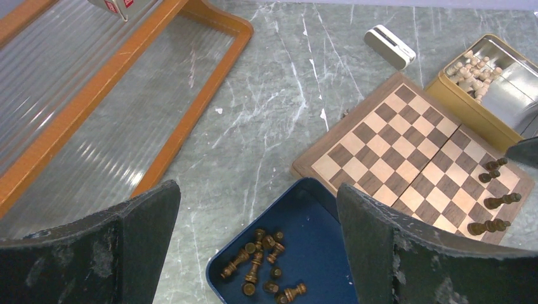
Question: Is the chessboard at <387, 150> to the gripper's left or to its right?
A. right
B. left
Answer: A

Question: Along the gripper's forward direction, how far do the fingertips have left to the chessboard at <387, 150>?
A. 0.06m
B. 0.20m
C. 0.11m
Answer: B

